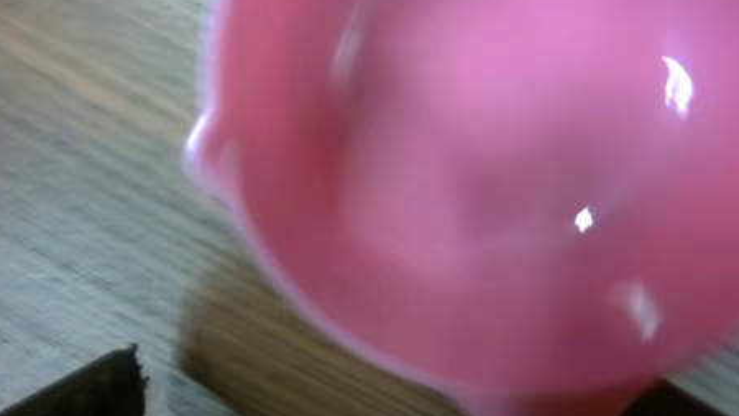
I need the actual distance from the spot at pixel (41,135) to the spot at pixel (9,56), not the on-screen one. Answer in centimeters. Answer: approx. 1.6 centimeters
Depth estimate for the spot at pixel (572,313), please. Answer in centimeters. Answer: approx. 9.1 centimeters
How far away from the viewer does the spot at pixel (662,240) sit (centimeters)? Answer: approx. 8.9 centimeters
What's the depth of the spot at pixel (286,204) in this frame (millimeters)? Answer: approx. 94 millimeters
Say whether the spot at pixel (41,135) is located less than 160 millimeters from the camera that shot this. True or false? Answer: true
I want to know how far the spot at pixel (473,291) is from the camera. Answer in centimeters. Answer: approx. 9.3 centimeters
